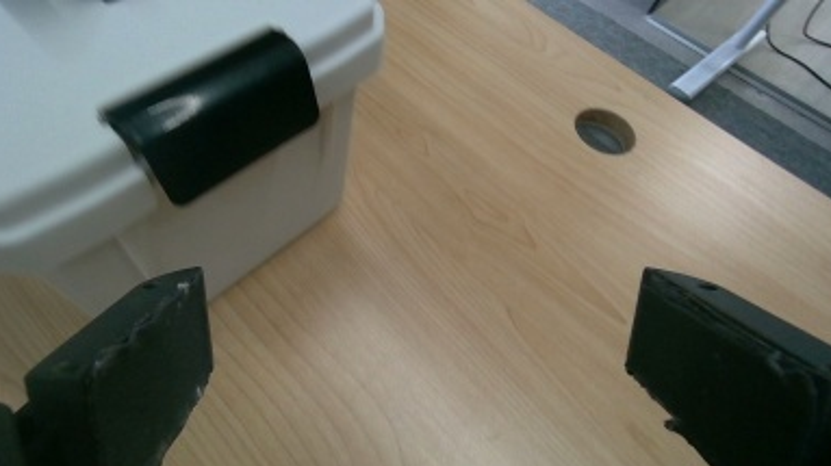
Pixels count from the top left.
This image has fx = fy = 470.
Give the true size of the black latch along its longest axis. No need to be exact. ~7 centimeters
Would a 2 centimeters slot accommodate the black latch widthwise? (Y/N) N
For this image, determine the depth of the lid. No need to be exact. ~14 centimeters
